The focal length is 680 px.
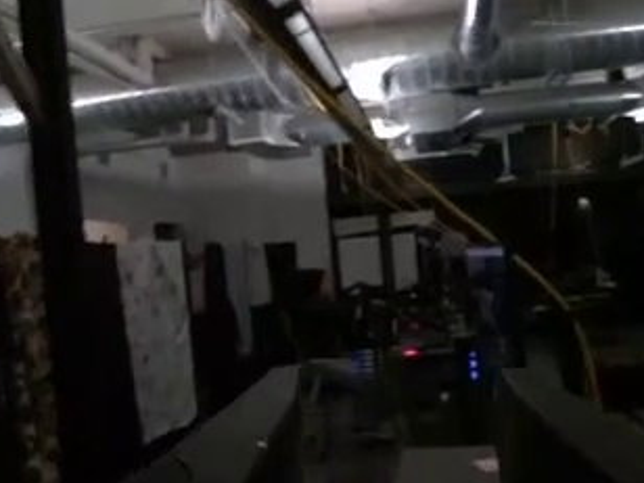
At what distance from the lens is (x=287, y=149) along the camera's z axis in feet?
19.842

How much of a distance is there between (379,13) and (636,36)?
5.756 ft

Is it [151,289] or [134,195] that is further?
[134,195]

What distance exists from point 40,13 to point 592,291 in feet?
17.874

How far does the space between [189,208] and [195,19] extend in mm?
1987

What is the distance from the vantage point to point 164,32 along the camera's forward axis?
4703 millimetres

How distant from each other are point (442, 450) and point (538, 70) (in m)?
3.944

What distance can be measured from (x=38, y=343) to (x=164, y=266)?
70.56 inches

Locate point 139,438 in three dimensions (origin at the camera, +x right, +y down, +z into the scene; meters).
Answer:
(-1.296, 1.397, 4.754)

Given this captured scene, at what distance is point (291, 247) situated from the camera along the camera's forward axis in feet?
19.520

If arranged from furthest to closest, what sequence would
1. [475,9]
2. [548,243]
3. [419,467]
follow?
[548,243] > [475,9] > [419,467]

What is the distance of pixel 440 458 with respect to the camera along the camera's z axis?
158.5cm

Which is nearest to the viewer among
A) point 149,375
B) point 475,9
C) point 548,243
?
point 475,9

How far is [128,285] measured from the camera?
495.4cm

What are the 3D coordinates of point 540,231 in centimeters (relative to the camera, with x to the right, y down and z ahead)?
(184.1, -8.3, 566.3)

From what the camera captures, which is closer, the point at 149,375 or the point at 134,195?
the point at 149,375

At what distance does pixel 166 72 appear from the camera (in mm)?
5086

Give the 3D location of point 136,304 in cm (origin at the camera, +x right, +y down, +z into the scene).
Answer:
(-136.4, 46.9, 501.8)

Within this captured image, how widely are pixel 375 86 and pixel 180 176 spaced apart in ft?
6.597

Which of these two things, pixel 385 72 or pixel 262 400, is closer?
pixel 262 400

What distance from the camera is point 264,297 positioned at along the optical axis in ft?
19.478

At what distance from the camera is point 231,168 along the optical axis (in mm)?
6104

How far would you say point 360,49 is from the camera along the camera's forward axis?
15.982 feet
